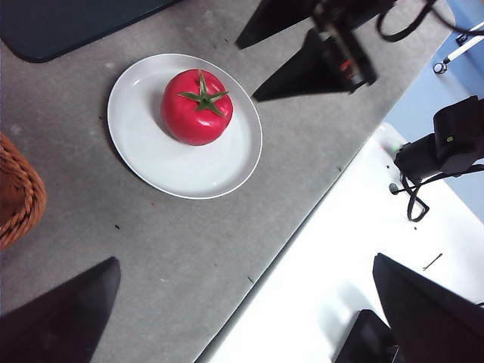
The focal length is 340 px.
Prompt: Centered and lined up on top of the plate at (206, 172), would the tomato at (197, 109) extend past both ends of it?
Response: No

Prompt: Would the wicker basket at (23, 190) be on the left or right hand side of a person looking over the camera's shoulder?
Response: Left

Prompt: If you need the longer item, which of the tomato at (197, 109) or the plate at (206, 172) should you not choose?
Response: The tomato

